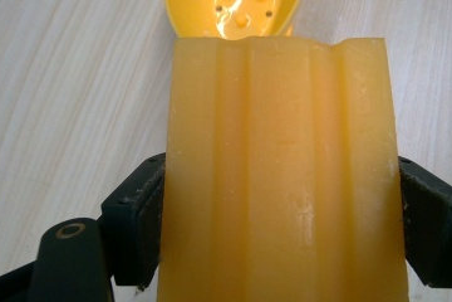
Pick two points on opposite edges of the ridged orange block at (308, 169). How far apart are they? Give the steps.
Physical size: about 6.7 cm
Edge pixels: (166, 169), (398, 169)
Apparent size = 398 - 166 = 232 px
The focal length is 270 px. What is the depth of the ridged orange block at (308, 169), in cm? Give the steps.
Distance from the camera = focal length * physical size / apparent size = 270 * 6.7 / 232 = 7.8 cm
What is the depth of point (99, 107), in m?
0.193
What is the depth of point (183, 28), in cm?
18.0
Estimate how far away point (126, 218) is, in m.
0.065
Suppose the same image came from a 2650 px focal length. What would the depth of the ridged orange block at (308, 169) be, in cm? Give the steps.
Distance from the camera = focal length * physical size / apparent size = 2650 * 6.7 / 232 = 76.5 cm
